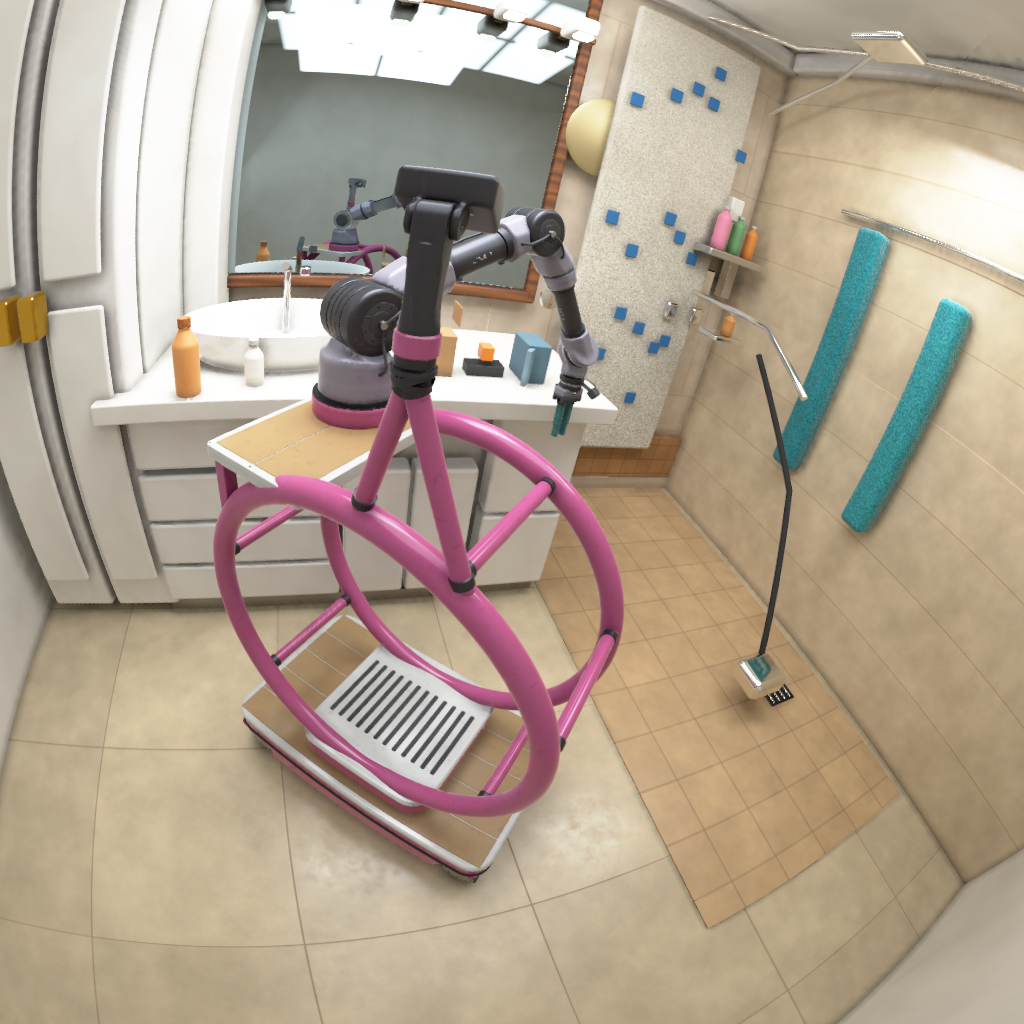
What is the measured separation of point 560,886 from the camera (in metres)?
1.127

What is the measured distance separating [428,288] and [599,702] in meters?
1.569

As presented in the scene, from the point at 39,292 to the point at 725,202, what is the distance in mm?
2652

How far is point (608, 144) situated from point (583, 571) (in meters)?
1.867

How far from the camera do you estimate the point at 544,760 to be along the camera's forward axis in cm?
70.8

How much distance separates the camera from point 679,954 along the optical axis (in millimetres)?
969

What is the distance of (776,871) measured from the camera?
3.879 feet

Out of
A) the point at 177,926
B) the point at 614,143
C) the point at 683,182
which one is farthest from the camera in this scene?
the point at 683,182

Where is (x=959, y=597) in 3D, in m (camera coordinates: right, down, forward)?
(1.640, 0.313, 1.342)

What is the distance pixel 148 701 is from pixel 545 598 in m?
1.553

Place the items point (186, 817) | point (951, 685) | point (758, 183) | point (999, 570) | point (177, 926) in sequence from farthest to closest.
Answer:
point (758, 183)
point (951, 685)
point (999, 570)
point (186, 817)
point (177, 926)

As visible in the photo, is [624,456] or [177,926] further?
[624,456]

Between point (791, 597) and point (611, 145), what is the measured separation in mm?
2172

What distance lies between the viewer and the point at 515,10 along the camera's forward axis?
3.759 feet

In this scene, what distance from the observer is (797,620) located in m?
2.112

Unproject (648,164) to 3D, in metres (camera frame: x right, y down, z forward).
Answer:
(0.584, -1.487, 1.776)

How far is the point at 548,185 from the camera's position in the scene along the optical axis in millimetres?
1790

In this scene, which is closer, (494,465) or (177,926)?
(177,926)

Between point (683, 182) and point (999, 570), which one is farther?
point (683, 182)

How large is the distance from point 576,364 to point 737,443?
155.2 centimetres

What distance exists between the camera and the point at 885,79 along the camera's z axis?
1199 millimetres

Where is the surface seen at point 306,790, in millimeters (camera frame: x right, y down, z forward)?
(-583, 790, 1216)

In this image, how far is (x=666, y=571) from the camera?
7.783 feet
